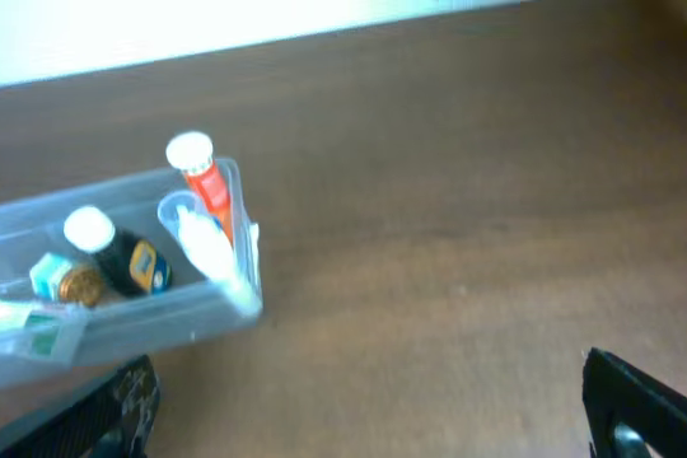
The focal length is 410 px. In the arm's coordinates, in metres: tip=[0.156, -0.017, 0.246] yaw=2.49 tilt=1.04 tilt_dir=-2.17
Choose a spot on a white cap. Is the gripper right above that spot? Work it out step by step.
White cap: at (87, 227)
Spot straight below the gripper: below the picture
Error right in the picture: about -0.222 m
Error up in the picture: about 0.154 m
Picture right, in the arm's axes = (cos(yaw), sin(yaw)) = (cos(2.49), sin(2.49)) = (-0.795, 0.606)
Picture up, in the arm's axes = (-sin(yaw), cos(yaw)) = (-0.606, -0.795)
Move = error right * picture right + error up * picture up = -0.222 * (-0.795, 0.606) + 0.154 * (-0.606, -0.795) = (0.083, -0.257) m
New position = tip + move = (0.156, -0.017) + (0.083, -0.257) = (0.239, -0.274) m
Distance to move = sqrt(0.083^2 + (-0.257)^2) = 0.270 m
Lined up (within 0.02 m)? 0.270 >= 0.02, so no
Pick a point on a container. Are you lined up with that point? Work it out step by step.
Container: at (5, 234)
Spot straight below the gripper: below the picture
Error right in the picture: about -0.338 m
Error up in the picture: about 0.180 m
Picture right, in the arm's axes = (cos(yaw), sin(yaw)) = (cos(2.49), sin(2.49)) = (-0.795, 0.606)
Picture up, in the arm's axes = (-sin(yaw), cos(yaw)) = (-0.606, -0.795)
Move = error right * picture right + error up * picture up = -0.338 * (-0.795, 0.606) + 0.180 * (-0.606, -0.795) = (0.160, -0.348) m
New position = tip + move = (0.156, -0.017) + (0.160, -0.348) = (0.316, -0.365) m
Distance to move = sqrt(0.160^2 + (-0.348)^2) = 0.383 m
Lined up (within 0.02 m)? 0.383 >= 0.02, so no
